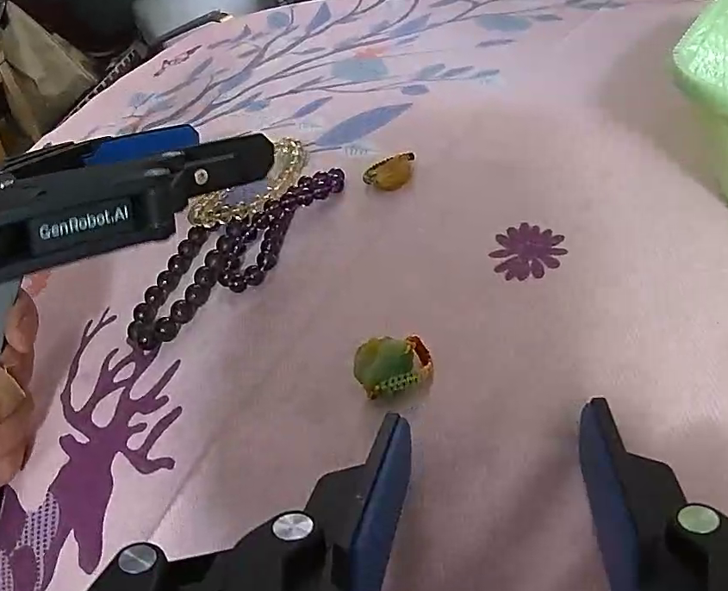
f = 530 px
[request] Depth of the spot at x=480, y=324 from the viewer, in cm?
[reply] 15.0 centimeters
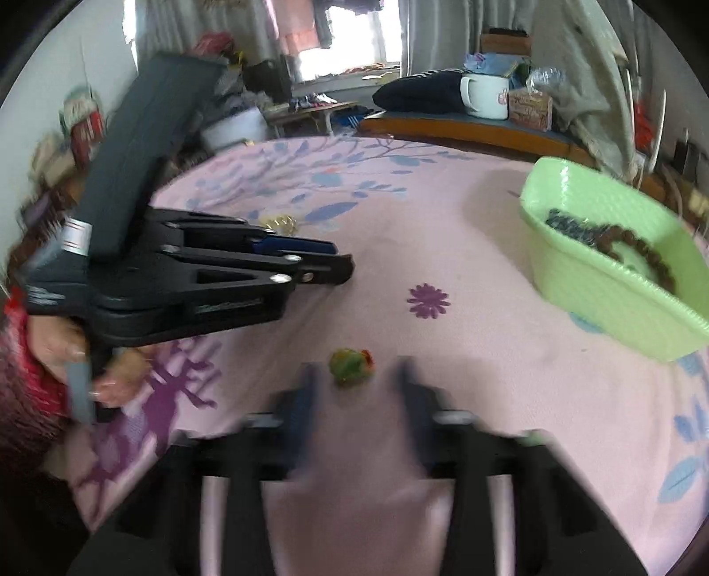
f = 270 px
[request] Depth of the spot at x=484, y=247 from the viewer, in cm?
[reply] 17.9 centimeters
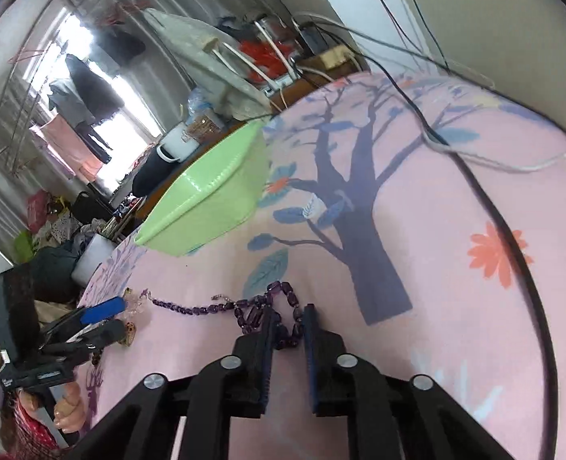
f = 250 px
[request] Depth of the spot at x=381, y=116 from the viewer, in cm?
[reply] 22.4 centimeters
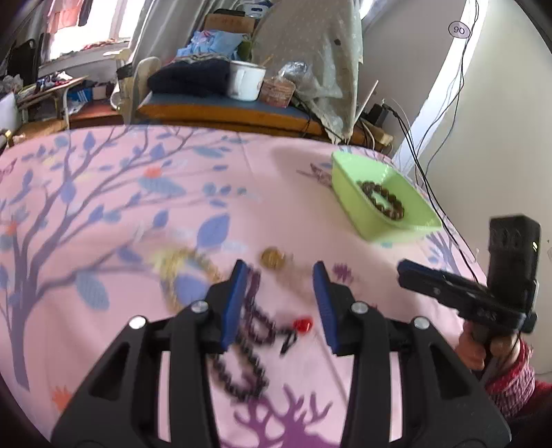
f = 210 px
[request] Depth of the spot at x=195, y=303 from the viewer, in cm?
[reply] 7.7 centimeters
